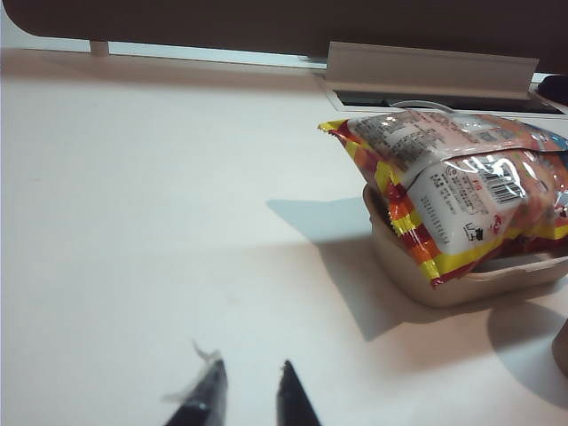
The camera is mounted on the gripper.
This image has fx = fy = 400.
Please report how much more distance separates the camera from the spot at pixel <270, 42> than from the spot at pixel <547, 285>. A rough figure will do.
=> About 28 centimeters.
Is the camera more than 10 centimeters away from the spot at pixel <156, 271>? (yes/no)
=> Yes.
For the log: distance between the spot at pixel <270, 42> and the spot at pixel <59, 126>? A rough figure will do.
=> About 32 centimeters.
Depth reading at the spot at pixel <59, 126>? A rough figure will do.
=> About 40 centimeters.
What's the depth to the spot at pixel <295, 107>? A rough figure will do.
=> About 52 centimeters.
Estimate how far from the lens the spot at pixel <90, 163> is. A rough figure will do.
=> About 36 centimeters.
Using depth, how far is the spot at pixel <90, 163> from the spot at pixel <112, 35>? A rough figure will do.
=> About 28 centimeters.
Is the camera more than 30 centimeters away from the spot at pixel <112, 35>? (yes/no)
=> Yes.
